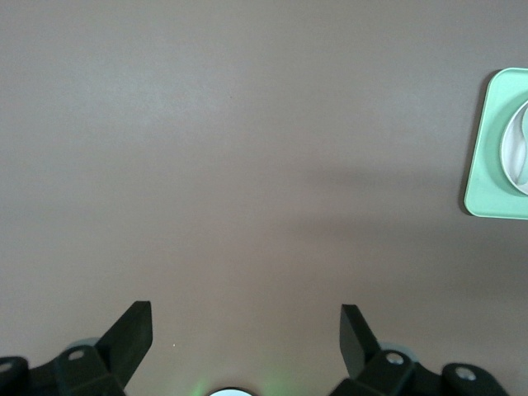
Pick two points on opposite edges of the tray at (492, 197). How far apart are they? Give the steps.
True span ≈ 25.9 cm
Opposite edges: (496, 74), (496, 217)
Span in the image = 217 - 74 = 143 px
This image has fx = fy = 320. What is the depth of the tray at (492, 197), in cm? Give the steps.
Distance = focal length × true span / span in the image = 320 × 25.9 / 143 = 58.0 cm
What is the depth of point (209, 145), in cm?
57.9
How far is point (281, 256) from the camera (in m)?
0.624
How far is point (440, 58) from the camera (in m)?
0.552
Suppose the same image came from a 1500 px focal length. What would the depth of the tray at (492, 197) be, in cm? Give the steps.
Distance = focal length × true span / span in the image = 1500 × 25.9 / 143 = 271.7 cm
